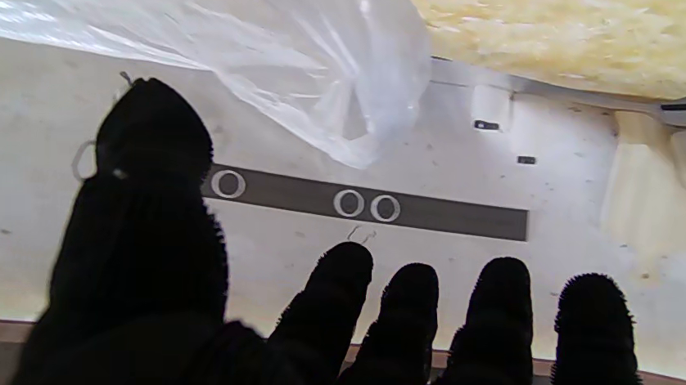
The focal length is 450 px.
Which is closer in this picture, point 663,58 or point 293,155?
point 663,58

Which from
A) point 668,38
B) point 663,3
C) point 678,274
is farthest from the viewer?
point 678,274

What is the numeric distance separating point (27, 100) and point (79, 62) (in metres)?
0.06

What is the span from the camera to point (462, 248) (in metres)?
0.54

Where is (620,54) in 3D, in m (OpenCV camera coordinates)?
(0.249, -0.124, 0.398)

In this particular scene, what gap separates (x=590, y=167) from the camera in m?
0.54

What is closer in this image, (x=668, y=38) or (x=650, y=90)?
(x=668, y=38)

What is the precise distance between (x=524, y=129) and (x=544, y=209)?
0.328 ft

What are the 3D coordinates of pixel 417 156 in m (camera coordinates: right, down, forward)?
(0.089, -0.043, 0.534)

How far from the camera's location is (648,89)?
465 millimetres

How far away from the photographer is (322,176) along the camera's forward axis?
505 millimetres

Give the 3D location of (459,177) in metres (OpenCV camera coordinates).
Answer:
(0.141, -0.018, 0.541)

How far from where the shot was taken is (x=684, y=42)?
0.36 meters

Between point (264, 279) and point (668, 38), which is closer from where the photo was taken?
point (668, 38)

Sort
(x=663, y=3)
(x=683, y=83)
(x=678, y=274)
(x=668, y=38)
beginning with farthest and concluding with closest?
(x=678, y=274)
(x=683, y=83)
(x=668, y=38)
(x=663, y=3)

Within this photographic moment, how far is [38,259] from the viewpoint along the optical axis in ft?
1.33

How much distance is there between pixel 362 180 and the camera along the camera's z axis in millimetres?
517

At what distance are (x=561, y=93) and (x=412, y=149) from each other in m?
0.18

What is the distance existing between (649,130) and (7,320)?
0.68 metres

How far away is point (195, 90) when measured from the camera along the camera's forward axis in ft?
1.54

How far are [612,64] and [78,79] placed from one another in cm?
51.7

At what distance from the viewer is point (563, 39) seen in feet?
1.28

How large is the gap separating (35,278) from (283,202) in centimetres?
23.9
